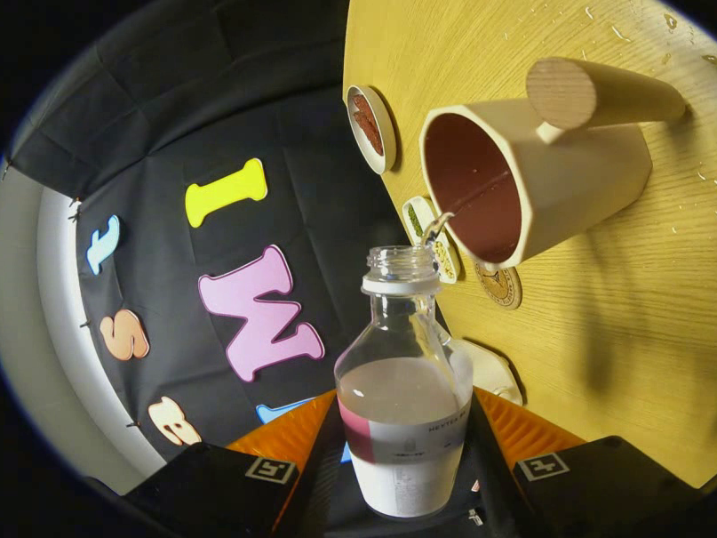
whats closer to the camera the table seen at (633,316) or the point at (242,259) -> the table seen at (633,316)
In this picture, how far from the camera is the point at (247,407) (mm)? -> 744 mm
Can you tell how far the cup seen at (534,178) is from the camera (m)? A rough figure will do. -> 0.07 m
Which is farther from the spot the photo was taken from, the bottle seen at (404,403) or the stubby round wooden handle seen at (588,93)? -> the bottle
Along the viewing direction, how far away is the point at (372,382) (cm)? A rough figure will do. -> 11 cm
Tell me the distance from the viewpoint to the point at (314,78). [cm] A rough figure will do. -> 78 cm
